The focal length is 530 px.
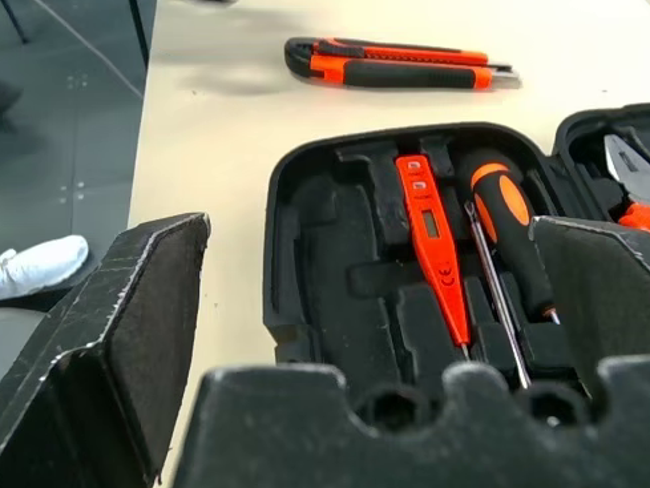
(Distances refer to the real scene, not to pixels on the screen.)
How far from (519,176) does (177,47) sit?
0.260 m

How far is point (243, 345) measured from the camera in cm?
23.9

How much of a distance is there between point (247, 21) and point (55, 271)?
1.011 metres

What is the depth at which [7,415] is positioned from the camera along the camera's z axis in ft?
0.179

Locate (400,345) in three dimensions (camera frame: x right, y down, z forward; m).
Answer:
(0.031, 0.041, 0.217)

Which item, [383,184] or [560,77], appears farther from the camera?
[560,77]

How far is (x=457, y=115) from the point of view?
12.75 inches

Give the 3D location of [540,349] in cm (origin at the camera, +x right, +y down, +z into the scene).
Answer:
(8.5, 4.1, 20.8)

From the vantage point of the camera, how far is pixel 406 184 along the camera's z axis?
0.853 ft

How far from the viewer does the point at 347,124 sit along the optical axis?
32.3cm

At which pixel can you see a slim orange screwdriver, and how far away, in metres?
(430, 237), 0.243 metres

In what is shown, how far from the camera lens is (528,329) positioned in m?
0.213

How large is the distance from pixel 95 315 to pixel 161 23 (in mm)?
394

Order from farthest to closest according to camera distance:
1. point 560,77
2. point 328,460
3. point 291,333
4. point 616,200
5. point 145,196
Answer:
point 560,77
point 145,196
point 616,200
point 291,333
point 328,460

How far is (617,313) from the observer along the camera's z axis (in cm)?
7.4

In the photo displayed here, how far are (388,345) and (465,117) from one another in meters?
0.165

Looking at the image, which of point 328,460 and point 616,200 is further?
point 616,200

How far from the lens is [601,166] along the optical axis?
0.881 ft
